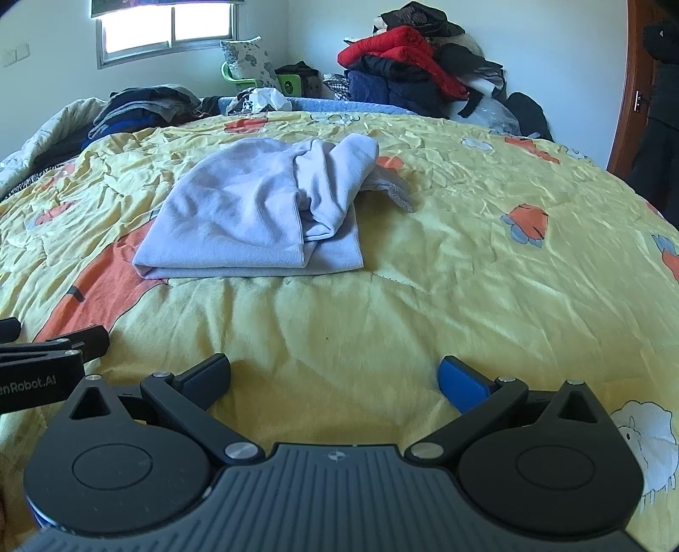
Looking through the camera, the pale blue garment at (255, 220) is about 8.2 inches away.
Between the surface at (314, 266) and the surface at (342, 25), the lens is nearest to the surface at (314, 266).
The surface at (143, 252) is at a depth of 7.3 inches.
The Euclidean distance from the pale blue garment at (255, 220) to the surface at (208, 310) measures 2.8 inches.
